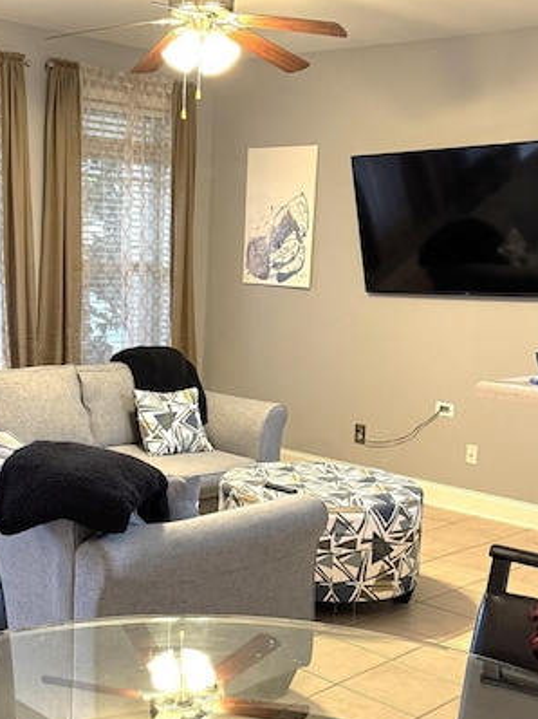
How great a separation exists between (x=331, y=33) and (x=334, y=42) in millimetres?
2164

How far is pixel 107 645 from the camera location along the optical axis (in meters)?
2.17

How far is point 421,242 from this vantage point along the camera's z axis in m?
6.03

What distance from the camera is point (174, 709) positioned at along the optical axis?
1881 millimetres

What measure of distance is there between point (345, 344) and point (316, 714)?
4624mm

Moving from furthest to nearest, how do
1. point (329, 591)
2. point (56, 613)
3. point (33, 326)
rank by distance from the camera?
point (33, 326) → point (329, 591) → point (56, 613)

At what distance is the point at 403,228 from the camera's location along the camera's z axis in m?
6.08

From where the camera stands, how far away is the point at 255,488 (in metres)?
4.39

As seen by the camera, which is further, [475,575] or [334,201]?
[334,201]

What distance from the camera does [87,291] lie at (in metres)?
6.38

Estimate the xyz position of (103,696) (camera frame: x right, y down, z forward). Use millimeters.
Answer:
(-310, 633, 1944)

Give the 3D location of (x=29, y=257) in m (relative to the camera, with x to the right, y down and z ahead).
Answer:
(-1.36, -0.58, 5.98)

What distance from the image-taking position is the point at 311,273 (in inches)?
260

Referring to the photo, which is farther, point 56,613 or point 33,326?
point 33,326

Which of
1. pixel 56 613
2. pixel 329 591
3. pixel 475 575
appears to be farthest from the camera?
pixel 475 575

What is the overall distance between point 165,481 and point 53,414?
2.34 metres

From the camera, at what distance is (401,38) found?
19.7 feet

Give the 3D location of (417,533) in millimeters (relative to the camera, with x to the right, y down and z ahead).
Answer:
(597, 704, 4269)

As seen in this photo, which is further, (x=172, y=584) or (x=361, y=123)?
(x=361, y=123)

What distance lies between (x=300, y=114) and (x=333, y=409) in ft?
5.97

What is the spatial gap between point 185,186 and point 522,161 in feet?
7.34

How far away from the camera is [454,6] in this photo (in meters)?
5.15

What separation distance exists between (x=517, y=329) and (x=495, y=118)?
112cm
